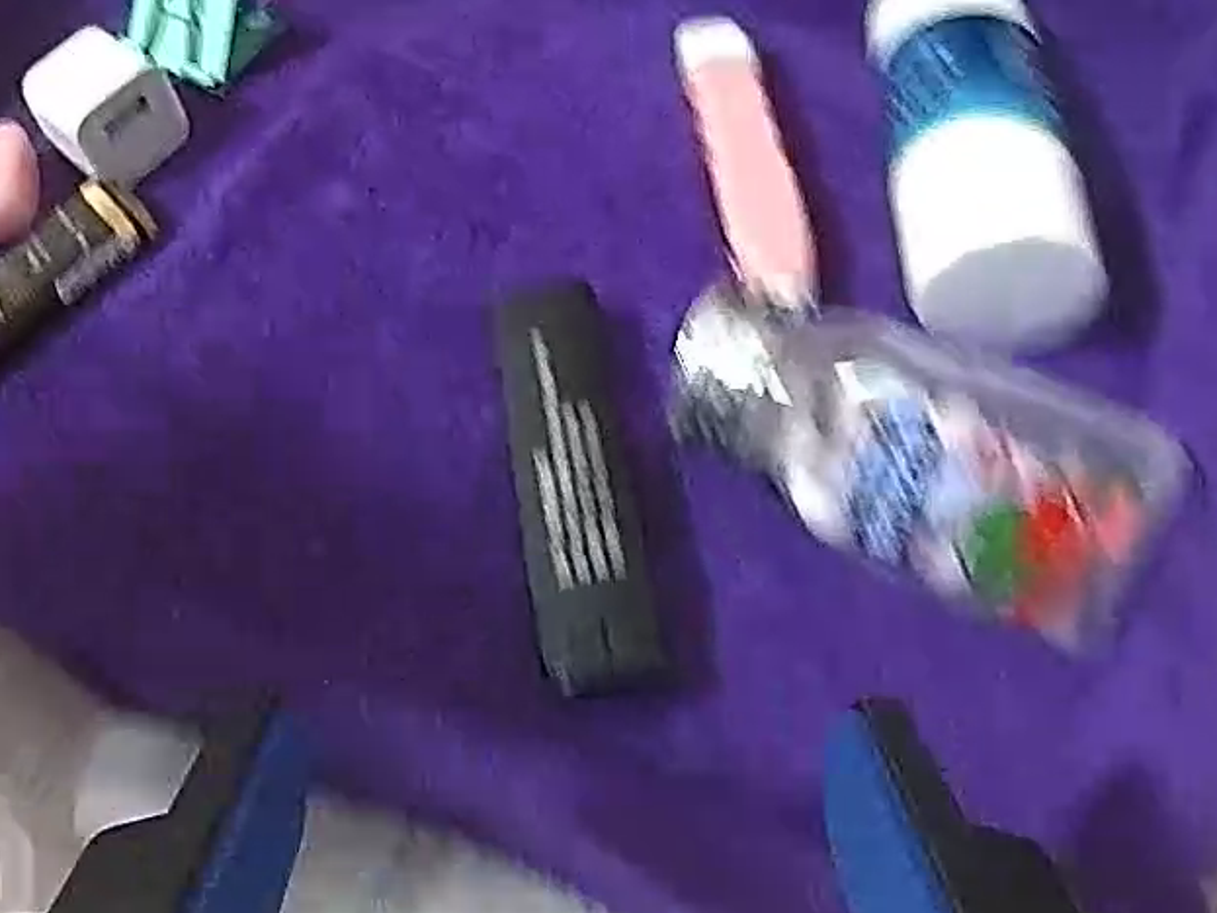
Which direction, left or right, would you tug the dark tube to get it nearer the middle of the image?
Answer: Right.
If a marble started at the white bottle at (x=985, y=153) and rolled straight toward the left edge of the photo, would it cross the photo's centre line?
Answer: Yes.
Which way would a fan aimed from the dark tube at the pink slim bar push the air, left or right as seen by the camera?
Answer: Right.
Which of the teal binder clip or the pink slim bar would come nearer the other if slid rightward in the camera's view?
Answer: The teal binder clip.
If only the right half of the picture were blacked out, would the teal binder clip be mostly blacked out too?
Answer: No.
